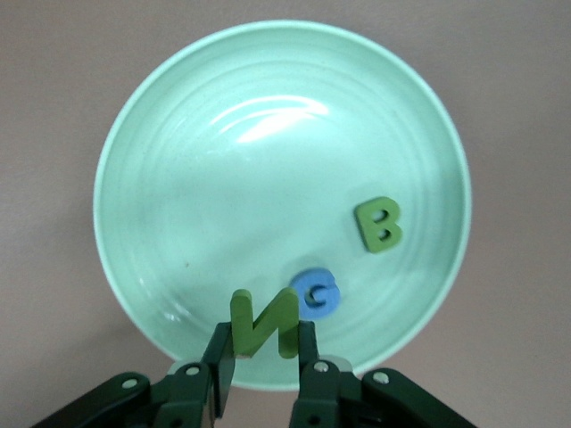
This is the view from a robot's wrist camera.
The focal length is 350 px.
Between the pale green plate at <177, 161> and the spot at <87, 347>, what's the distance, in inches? Somewhere around 5.2 in.
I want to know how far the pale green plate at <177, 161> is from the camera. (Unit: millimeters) Maybe 194 mm.
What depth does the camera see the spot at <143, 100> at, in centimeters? It's roughly 16.6 cm from the lens.
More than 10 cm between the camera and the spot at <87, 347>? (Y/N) Y
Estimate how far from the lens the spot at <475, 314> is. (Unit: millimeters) Around 230 mm.
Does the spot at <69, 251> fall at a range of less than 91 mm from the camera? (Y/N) N
